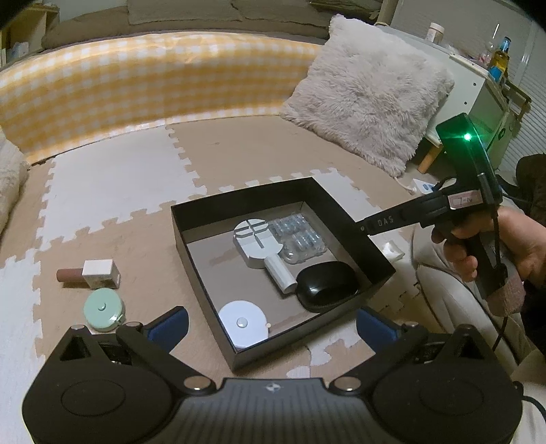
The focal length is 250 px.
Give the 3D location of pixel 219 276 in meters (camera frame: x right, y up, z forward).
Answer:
(-0.063, -0.033, 0.297)

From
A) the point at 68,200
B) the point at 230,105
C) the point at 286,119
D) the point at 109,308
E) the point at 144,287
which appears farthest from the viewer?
the point at 286,119

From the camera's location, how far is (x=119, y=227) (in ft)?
1.03

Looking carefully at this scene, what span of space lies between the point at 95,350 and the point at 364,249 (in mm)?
292

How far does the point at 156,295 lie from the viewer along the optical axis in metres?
0.27

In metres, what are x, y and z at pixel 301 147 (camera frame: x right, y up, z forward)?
(0.066, 0.233, 0.551)

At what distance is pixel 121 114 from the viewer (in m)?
0.44

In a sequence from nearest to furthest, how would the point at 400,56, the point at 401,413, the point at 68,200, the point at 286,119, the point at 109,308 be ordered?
the point at 401,413 < the point at 109,308 < the point at 68,200 < the point at 400,56 < the point at 286,119

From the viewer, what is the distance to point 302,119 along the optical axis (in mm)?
608

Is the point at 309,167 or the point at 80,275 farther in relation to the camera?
the point at 309,167

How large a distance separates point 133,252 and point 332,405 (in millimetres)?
313

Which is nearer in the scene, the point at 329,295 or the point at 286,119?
the point at 329,295

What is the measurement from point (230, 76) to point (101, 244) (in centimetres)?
46.2

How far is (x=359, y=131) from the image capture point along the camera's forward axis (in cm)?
53.6

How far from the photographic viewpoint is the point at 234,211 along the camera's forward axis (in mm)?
323

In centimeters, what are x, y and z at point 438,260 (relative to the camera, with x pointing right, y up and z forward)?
(25.2, -1.7, 32.8)

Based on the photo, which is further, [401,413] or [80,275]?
[80,275]

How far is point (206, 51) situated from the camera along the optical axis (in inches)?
16.08

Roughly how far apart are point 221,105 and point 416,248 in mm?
550

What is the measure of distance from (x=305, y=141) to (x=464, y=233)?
18.88 inches

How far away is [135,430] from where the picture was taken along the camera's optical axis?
0.126 feet

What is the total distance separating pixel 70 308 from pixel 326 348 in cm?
30.4

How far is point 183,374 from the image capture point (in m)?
0.06
